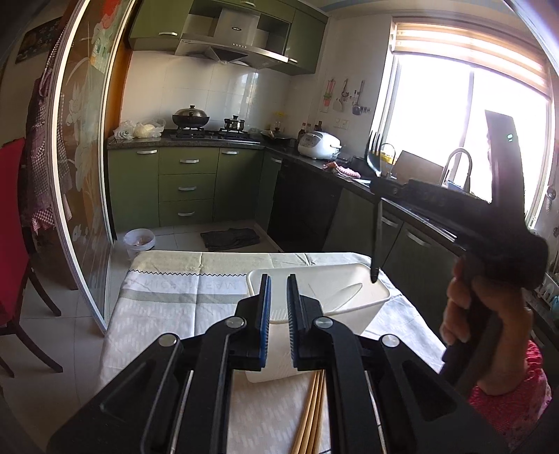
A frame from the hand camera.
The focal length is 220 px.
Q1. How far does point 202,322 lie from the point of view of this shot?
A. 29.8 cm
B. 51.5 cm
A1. A. 29.8 cm

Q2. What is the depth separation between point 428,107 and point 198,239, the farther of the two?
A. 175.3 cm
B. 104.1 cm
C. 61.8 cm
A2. C. 61.8 cm

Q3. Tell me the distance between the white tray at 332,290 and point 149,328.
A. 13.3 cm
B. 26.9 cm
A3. B. 26.9 cm

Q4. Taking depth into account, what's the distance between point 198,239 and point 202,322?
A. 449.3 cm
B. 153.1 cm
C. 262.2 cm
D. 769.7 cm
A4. B. 153.1 cm

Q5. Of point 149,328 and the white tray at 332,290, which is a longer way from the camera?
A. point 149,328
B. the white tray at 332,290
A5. A. point 149,328

